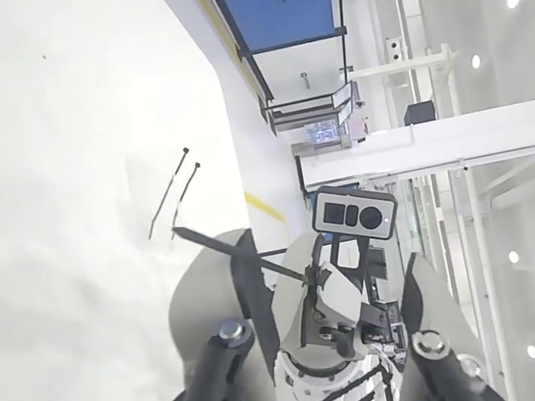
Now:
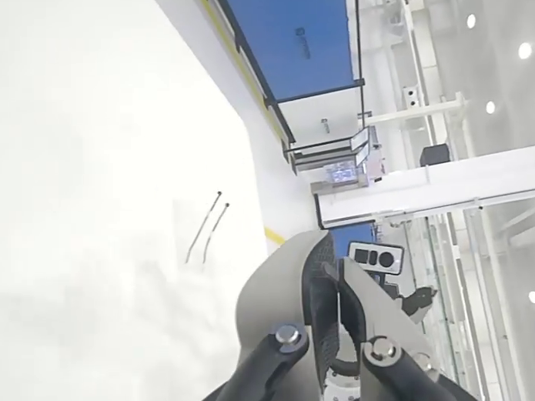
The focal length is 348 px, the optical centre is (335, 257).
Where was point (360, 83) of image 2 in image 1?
[342, 32]
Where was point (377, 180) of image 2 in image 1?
[360, 141]
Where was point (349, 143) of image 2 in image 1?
[331, 100]
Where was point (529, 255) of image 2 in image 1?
[510, 216]
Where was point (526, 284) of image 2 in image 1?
[506, 244]
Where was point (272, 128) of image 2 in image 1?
[248, 83]
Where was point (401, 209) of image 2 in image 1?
[385, 171]
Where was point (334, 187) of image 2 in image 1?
[316, 148]
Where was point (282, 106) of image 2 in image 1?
[257, 58]
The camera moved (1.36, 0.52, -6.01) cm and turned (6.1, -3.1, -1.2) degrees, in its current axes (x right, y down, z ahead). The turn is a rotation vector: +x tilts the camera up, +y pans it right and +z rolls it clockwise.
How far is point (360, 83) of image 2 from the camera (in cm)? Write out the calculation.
Same point in image 1: (342, 32)
Lens distortion: small
Corrected for the turn = (342, 32) rotated by (-6.1, 3.1, 1.2) degrees = (364, 81)
Disparity in x = 364 - 360 = 4 px, too small to triangulate
Depth by eye ≈ 310.0 cm
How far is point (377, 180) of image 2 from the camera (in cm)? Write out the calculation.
Same point in image 1: (360, 141)
Lens distortion: small
Corrected for the turn = (360, 141) rotated by (-6.1, 3.1, 1.2) degrees = (380, 181)
Disparity in x = 380 - 377 = 3 px, too small to triangulate
Depth by eye ≈ 396.7 cm
